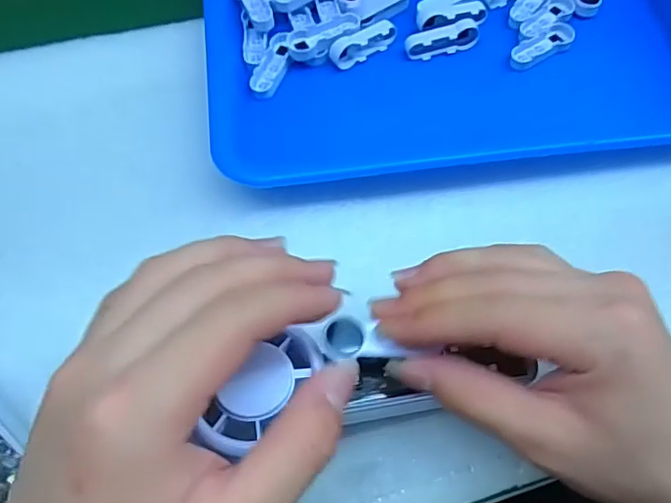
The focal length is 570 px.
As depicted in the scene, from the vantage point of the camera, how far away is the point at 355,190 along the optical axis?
1.138 feet

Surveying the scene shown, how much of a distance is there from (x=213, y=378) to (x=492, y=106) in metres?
0.279

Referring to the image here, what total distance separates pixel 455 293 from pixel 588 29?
27.0 centimetres

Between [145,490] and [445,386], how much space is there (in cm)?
11.2

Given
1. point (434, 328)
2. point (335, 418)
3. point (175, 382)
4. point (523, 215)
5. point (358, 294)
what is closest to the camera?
point (175, 382)

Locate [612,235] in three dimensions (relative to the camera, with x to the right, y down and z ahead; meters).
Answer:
(0.162, -0.009, 0.318)

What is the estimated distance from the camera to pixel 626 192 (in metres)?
0.331

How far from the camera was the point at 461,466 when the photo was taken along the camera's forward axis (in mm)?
266

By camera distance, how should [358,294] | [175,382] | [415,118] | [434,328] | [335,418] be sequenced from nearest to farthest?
[175,382]
[335,418]
[434,328]
[358,294]
[415,118]

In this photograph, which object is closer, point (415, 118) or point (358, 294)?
point (358, 294)

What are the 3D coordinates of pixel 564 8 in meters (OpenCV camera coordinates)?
(0.163, -0.173, 0.394)

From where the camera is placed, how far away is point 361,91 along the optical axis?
1.241ft

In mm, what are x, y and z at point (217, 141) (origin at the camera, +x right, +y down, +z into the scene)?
(-65, -62, 330)

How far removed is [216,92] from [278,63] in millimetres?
52

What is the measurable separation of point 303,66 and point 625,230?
8.89 inches

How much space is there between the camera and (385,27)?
14.76 inches

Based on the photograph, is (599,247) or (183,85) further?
(183,85)

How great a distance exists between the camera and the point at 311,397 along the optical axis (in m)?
0.191

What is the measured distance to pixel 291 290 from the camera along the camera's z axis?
197mm

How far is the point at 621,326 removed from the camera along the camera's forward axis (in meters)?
0.185

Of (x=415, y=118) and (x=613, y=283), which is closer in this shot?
(x=613, y=283)

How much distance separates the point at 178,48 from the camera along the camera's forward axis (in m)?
0.390

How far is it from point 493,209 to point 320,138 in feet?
0.383
